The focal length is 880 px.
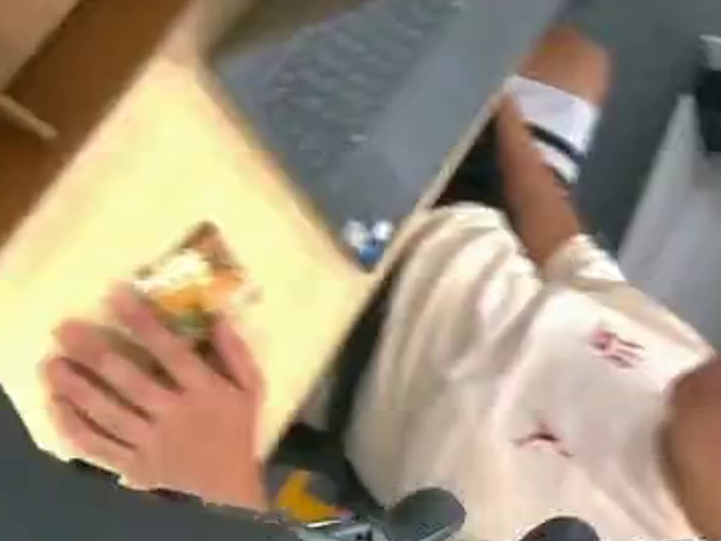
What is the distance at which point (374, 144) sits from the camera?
725 mm

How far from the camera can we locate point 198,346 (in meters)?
0.66

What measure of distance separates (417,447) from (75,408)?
378 millimetres

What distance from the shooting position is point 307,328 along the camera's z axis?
29.68 inches

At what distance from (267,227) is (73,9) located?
270 millimetres

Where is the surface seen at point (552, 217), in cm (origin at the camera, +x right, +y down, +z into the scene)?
(25.4, -7.1, 114.1)

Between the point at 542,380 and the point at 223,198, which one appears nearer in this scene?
the point at 223,198

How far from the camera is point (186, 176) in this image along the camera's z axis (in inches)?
24.15

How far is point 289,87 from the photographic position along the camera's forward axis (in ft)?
2.09

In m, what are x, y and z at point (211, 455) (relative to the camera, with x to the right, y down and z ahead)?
(-0.104, 0.133, 0.645)

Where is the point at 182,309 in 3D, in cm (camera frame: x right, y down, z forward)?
(-11.9, 2.9, 64.0)

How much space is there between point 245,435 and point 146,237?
0.542 feet

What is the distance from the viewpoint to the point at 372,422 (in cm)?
92.9

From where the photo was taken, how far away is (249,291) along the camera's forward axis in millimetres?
687

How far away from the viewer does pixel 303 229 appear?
71.5 cm

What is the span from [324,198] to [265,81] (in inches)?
4.39

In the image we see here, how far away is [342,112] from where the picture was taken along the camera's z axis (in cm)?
68.5

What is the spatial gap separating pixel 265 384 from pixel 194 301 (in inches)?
4.67

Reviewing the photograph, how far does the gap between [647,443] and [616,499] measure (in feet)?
0.20
